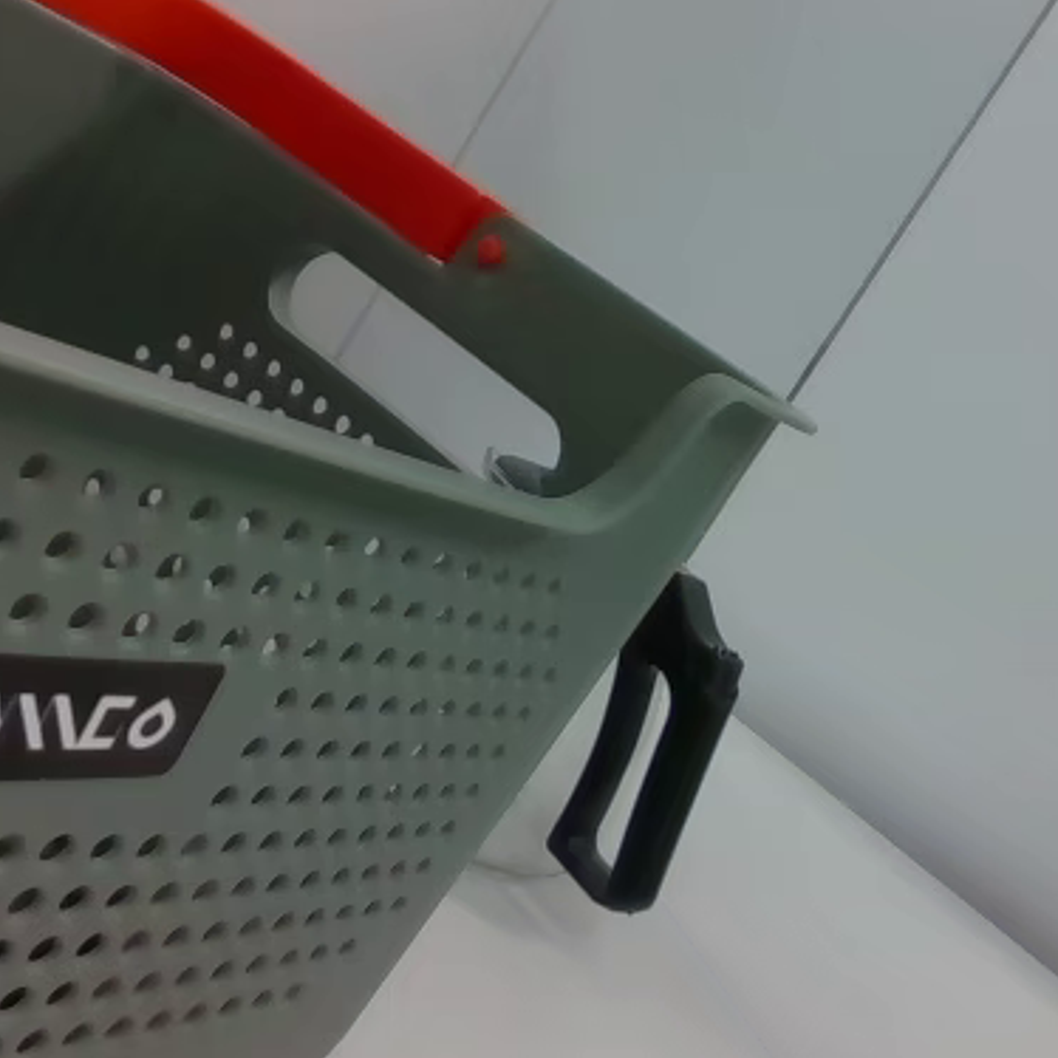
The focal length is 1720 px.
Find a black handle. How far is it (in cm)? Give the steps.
Position in the image: (680, 646)
Endpoints: (590, 895), (709, 601)
Size in pixels = √((709 - 590)² + (895 - 601)²) = 317 px
Real size ≈ 10.2 cm
Distance = focal length × real size / size in pixels = 1720 × 10.2 / 317 = 55.3 cm
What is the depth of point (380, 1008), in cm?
45.4
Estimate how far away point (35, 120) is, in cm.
47.7
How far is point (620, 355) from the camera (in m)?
0.430
